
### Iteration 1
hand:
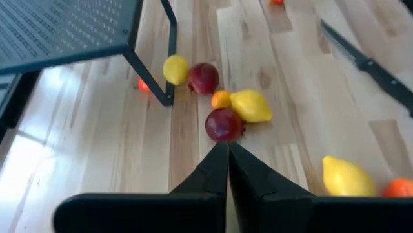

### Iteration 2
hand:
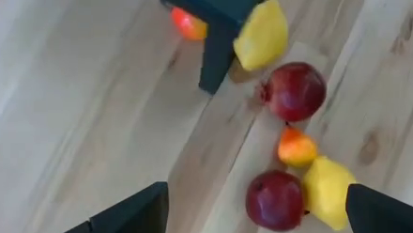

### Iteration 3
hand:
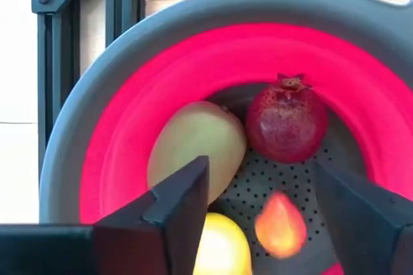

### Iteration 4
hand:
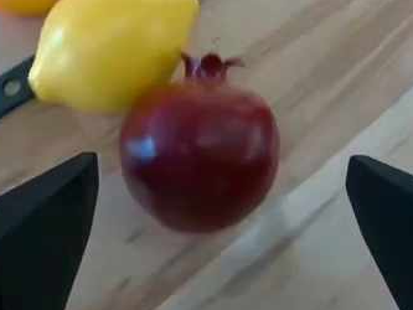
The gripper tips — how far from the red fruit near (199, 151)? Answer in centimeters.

0.9 centimetres

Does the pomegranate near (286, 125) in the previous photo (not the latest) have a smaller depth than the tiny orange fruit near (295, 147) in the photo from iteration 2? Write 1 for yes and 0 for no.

1

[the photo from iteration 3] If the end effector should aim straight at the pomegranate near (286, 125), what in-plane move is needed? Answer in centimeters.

right by 1.7 centimetres, up by 0.4 centimetres

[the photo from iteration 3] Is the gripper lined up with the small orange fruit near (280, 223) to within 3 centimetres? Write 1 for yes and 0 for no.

0

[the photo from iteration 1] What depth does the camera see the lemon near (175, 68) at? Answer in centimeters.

33.4 centimetres

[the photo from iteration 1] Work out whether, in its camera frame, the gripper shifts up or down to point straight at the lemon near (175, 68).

up

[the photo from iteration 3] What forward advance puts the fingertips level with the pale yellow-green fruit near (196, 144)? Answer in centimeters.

4.7 centimetres

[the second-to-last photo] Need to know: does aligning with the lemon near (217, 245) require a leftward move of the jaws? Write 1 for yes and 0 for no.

1

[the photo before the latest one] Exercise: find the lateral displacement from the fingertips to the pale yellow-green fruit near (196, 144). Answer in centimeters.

left by 3.3 centimetres

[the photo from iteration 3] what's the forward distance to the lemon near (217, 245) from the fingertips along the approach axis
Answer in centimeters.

3.3 centimetres

